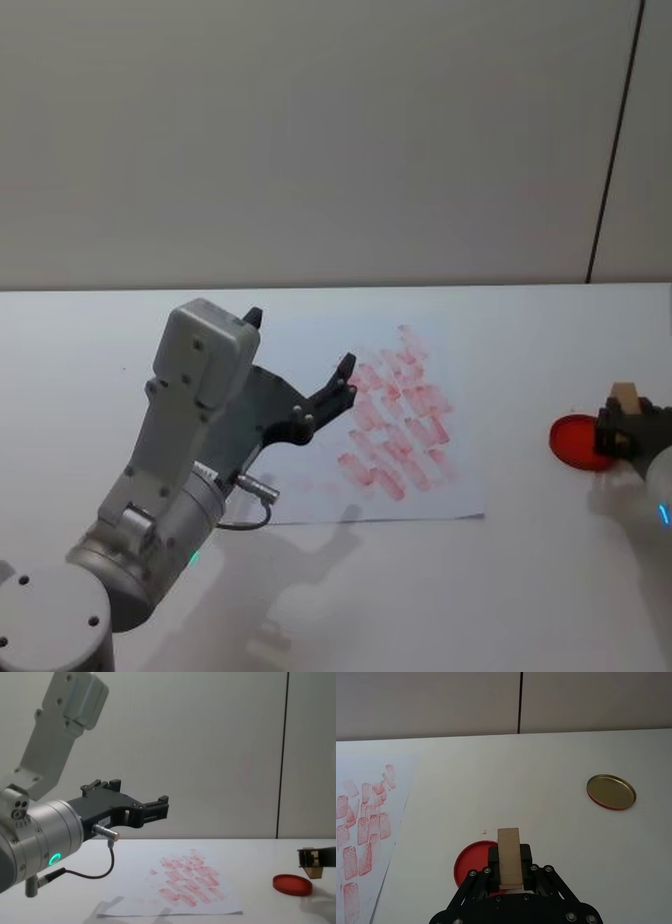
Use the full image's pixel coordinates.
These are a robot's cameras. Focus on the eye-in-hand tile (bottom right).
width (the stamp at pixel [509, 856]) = 1.7 centimeters
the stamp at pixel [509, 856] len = 4.7 centimeters
